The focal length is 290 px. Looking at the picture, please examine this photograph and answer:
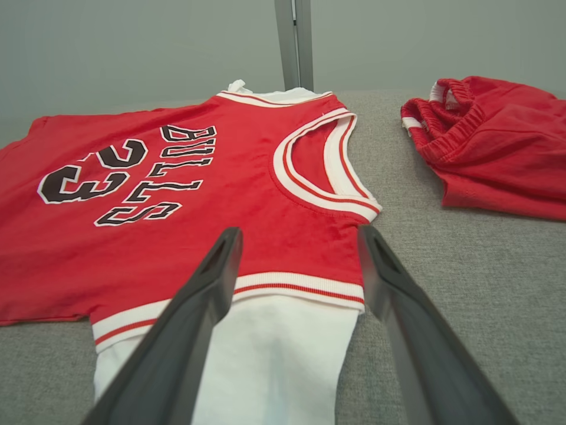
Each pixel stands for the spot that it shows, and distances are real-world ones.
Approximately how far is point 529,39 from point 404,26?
251mm

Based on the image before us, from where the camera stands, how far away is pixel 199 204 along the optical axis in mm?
223

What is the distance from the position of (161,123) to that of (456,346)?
33.7cm

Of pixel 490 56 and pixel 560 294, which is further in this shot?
pixel 490 56

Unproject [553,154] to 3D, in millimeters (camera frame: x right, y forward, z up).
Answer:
(175, 178, 38)

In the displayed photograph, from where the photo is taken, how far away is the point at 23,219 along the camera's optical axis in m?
0.235

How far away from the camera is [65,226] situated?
22.2 cm

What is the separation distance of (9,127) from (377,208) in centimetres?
54.4

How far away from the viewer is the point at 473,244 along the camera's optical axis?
0.599 feet

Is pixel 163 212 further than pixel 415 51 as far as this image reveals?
No

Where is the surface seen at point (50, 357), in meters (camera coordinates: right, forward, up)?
(-0.134, 0.165, -0.084)

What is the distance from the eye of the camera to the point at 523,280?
16.4cm

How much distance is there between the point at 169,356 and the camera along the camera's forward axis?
0.064 meters

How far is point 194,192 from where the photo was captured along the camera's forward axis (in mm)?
234

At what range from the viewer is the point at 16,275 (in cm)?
19.2

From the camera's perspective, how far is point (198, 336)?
0.072m

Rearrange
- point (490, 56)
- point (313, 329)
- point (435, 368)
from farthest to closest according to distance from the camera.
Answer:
point (490, 56)
point (313, 329)
point (435, 368)

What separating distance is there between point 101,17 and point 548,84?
0.951 metres

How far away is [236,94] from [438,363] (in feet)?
1.160

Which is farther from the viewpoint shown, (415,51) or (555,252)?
(415,51)

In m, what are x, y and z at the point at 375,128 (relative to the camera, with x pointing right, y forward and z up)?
(0.094, 0.290, 0.085)

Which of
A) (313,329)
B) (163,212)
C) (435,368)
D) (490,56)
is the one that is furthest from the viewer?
(490,56)

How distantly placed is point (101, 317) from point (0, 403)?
0.073m
